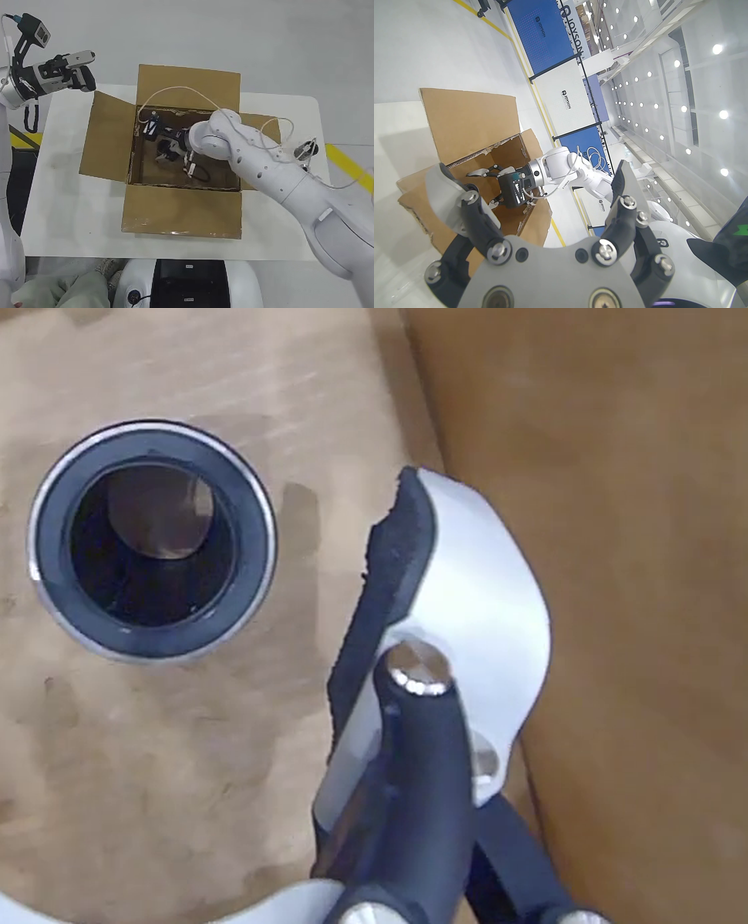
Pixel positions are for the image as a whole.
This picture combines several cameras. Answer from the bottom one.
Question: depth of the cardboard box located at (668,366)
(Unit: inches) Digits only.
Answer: 4.1

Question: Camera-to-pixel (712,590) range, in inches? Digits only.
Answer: 4.6

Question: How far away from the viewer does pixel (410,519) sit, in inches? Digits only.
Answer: 4.1

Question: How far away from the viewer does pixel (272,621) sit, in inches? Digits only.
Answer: 8.0

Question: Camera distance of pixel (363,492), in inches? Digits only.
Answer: 7.8

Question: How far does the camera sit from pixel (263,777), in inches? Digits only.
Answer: 8.5

